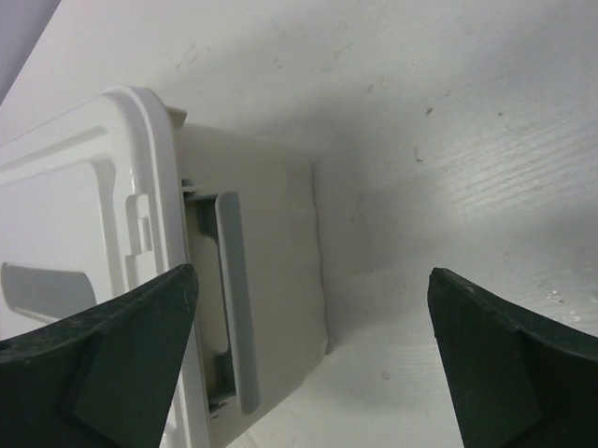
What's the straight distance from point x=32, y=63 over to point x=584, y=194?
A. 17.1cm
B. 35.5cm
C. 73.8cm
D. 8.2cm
C.
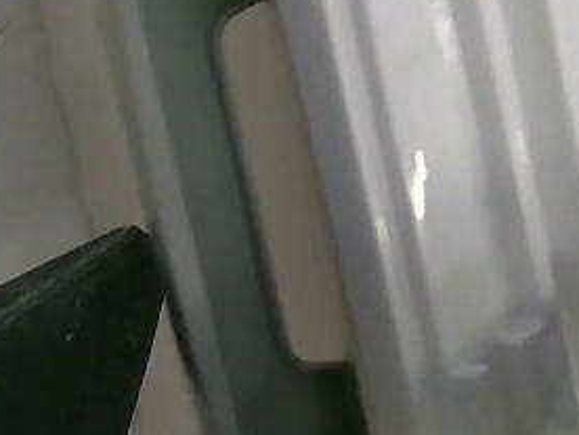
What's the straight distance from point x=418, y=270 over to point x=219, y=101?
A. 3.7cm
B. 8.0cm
A.
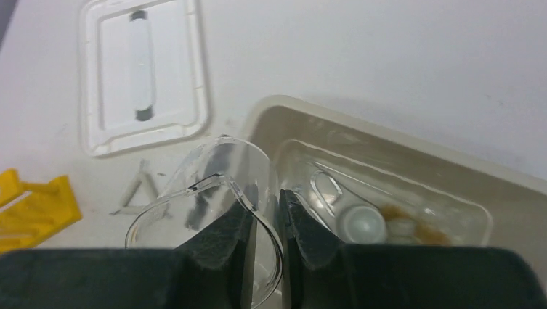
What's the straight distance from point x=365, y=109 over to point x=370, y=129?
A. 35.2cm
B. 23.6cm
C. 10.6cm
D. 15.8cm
D.
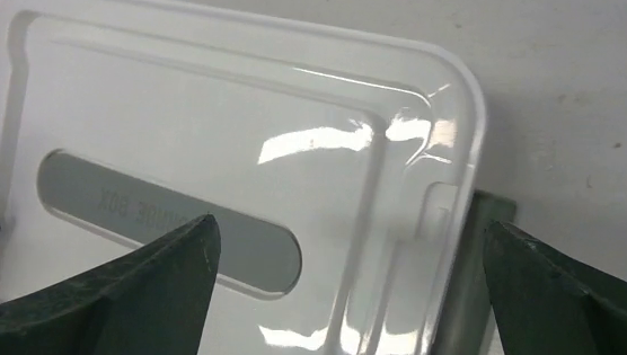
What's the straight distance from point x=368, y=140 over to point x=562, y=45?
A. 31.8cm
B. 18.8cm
B.
